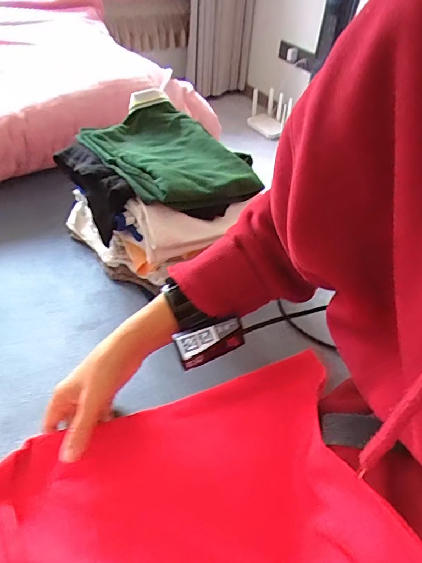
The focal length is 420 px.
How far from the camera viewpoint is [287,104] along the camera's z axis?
211.6 cm

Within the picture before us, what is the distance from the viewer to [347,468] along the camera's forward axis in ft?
1.033

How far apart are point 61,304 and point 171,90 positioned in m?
0.551

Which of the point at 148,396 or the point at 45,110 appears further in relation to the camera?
the point at 45,110

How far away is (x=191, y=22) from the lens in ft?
7.647

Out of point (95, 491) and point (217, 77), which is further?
point (217, 77)

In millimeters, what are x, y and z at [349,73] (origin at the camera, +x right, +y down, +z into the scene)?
(72, -108, 219)

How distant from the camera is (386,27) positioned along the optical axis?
0.197 m

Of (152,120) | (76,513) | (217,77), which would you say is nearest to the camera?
(76,513)

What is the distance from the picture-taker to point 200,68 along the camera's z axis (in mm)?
2442

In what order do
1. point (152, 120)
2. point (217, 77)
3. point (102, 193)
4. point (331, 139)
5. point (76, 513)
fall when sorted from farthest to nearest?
point (217, 77)
point (152, 120)
point (102, 193)
point (76, 513)
point (331, 139)

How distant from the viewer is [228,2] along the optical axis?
2.433m

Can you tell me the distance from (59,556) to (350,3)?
1.846 meters

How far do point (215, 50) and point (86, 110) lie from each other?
199.3cm

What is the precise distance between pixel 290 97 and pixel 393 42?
2104 millimetres

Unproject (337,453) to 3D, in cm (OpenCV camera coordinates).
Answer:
(9.7, 13.2, 32.1)

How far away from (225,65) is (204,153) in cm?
216.9

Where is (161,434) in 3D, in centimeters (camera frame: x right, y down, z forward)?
(-5.1, 16.0, 44.0)

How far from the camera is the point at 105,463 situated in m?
0.408

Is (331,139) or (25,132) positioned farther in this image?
(25,132)

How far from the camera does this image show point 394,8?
0.194 metres

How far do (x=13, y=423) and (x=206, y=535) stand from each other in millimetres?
229

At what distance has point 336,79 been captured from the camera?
0.748 feet
